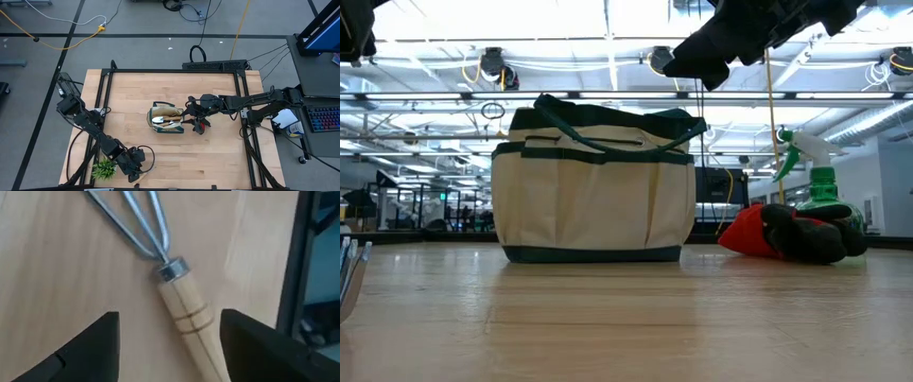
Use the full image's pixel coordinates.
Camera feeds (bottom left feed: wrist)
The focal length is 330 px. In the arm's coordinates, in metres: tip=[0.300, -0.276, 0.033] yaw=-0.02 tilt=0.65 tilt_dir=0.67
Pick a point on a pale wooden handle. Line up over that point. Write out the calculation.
Pale wooden handle: at (191, 314)
Where the gripper would land: (121, 312)
Offset right in the picture ≈ 0.026 m
Offset up in the picture ≈ -0.001 m
Picture right, in the arm's axes = (cos(yaw), sin(yaw)) = (cos(-0.02), sin(-0.02)) = (1.000, -0.020)
Picture up, in the arm's axes = (-sin(yaw), cos(yaw)) = (0.020, 1.000)
Move = offset right × picture right + offset up × picture up = 0.026 × (1.000, -0.020) + (-0.001) × (0.020, 1.000) = (0.026, -0.002) m
Target = tip + move = (0.300, -0.276) + (0.026, -0.002) = (0.326, -0.278) m
Distance to move = √(0.026² + (-0.002)²) = 0.026 m
Already lined up (within 0.02 m)? 0.026 ≥ 0.02, so no
